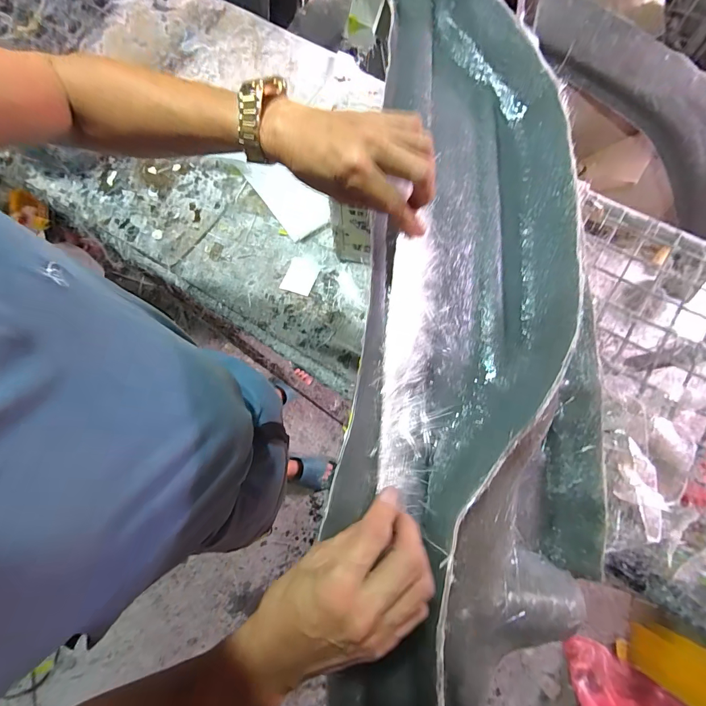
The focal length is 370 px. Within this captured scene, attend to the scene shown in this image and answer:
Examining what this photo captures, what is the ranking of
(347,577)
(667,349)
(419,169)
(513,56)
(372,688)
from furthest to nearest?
(667,349) → (513,56) → (372,688) → (419,169) → (347,577)

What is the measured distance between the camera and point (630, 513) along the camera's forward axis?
56.9 cm

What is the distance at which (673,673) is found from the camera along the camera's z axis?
3.519 feet

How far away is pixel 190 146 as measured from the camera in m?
0.338

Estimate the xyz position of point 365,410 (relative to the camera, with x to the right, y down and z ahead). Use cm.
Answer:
(1.1, 5.2, 34.3)

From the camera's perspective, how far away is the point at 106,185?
0.778m

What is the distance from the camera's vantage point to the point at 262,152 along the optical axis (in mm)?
308

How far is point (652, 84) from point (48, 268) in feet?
5.067

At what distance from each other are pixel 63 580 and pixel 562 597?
450 millimetres

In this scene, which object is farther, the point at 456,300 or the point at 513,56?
the point at 513,56

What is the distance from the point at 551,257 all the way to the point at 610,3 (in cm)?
128.8

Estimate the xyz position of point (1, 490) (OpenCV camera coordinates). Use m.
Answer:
(-0.167, 0.066, 0.178)

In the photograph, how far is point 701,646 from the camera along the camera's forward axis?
107.7cm

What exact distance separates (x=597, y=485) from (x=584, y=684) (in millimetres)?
1110

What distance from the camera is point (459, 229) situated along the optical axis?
16.55 inches

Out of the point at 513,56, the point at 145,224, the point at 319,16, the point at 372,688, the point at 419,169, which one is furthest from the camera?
the point at 319,16

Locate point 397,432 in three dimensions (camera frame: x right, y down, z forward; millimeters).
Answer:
(36, 64, 302)

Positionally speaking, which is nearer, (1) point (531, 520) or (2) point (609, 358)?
(1) point (531, 520)

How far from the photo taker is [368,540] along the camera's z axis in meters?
0.234

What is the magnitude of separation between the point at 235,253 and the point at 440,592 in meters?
0.659

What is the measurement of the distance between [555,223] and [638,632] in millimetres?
1433

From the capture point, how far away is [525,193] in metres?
0.453

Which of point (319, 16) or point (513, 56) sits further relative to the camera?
point (319, 16)
